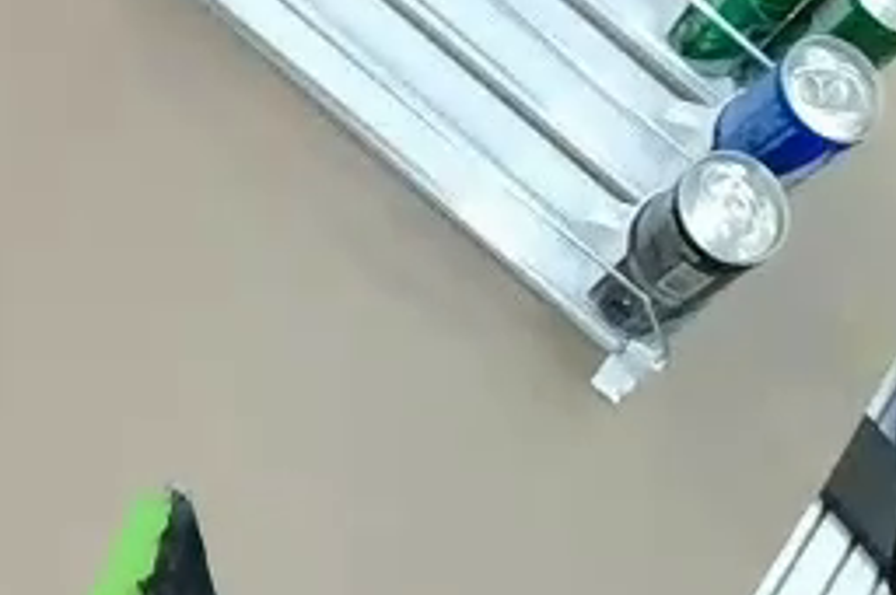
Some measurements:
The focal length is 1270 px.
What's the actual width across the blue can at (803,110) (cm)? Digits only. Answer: 4.7
